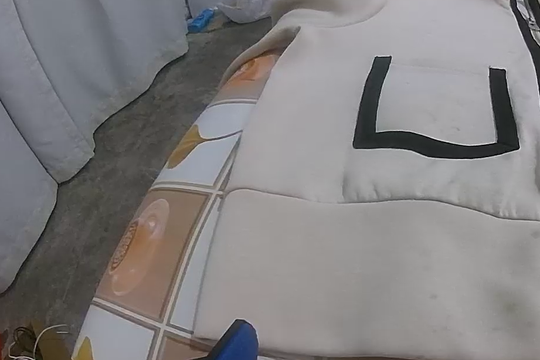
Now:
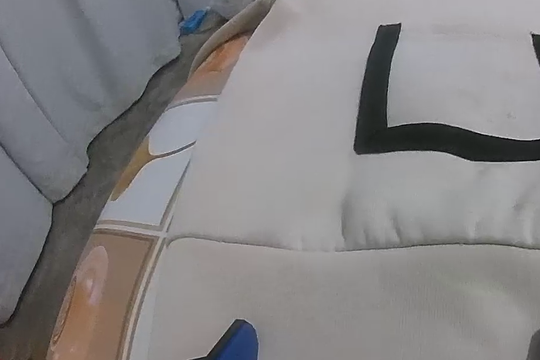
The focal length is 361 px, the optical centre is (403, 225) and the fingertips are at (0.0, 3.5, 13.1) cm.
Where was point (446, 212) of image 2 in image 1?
[404, 182]
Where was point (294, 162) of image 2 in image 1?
[312, 150]
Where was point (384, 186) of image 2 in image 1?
[368, 168]
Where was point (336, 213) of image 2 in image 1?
[339, 181]
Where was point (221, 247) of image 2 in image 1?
[265, 196]
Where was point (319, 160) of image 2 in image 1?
[327, 149]
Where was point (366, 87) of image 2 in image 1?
[363, 103]
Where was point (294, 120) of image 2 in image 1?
[313, 123]
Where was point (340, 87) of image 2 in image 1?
[343, 101]
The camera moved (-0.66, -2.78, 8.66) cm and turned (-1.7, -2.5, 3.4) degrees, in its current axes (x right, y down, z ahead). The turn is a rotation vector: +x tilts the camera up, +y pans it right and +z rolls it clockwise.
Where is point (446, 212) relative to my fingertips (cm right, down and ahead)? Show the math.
Match in image 1: (404, 182)
Lens distortion: small
Corrected for the turn = (404, 182) rotated by (1.7, 2.5, -3.4) degrees = (417, 171)
Shift in y = 171 - 212 = -41 px
Pixels from centre = 171 - 225 = -54 px
Depth = (focal length × move down - pixels from centre × move ahead) / shift = (361 × (-2.78) - (-54) × 8.66) / (-41) = (-1003.58 - (-467.64)) / (-41) = -535.94 / (-41) = 13.1 cm
Right of the camera = (x - centre x) × depth / focal length = (446 - 403) × 13.1 / 361 = 1.6 cm
Down from the camera = (y - centre y) × depth / focal length = (212 - 225) × 13.1 / 361 = -0.5 cm
From the fingertips = (right, down, depth) - fingertips = (1.6, -0.5, 13.1) - (0.0, 3.5, 13.1) = (1.6, -4.0, 0.0) cm
Between the fingers? no
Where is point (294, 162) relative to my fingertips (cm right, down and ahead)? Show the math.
Match in image 1: (312, 150)
Lens distortion: small
Corrected for the turn = (312, 150) rotated by (1.7, 2.5, -3.4) degrees = (323, 145)
Shift in x = 323 - 294 = 29 px
Pixels from centre = 323 - 403 = -80 px
Depth = (focal length × move right - pixels from centre × move ahead) / shift = (361 × (-0.66) - (-80) × 8.66) / 29 = (-238.26 - (-692.8)) / 29 = 454.54 / 29 = 15.7 cm
Right of the camera ≈ -5.0 cm
Down from the camera ≈ -2.9 cm
From the fingertips = (right, down, depth) - fingertips = (-5.0, -2.9, 15.7) - (0.0, 3.5, 13.1) = (-5.0, -6.4, 2.6) cm
Between the fingers? no
